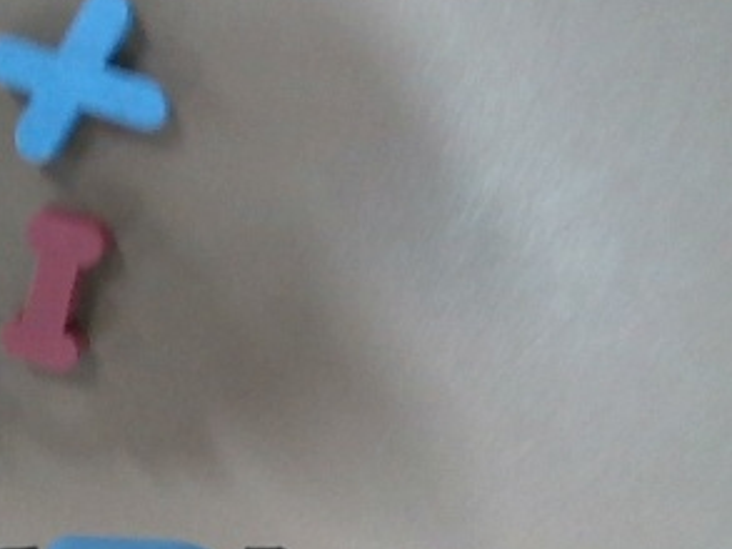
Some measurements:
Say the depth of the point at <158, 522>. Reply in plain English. The depth of the point at <158, 522> is 0.210m.
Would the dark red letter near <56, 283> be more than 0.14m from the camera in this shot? Yes.
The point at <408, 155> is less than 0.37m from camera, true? Yes.
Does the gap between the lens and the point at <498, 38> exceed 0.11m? Yes.
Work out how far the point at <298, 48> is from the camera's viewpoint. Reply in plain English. From where the picture was taken, the point at <298, 48> is about 0.192m away.
